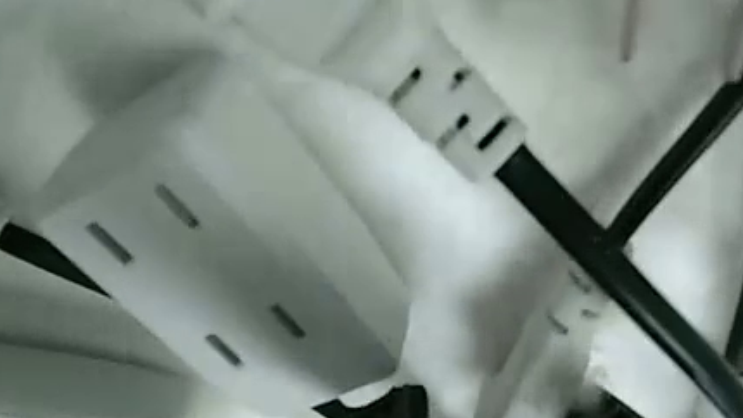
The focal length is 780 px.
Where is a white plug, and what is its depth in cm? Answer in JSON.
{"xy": [194, 206], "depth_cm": 9.6}
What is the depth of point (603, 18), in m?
0.097
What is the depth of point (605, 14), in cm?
9.6
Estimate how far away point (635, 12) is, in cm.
9.6
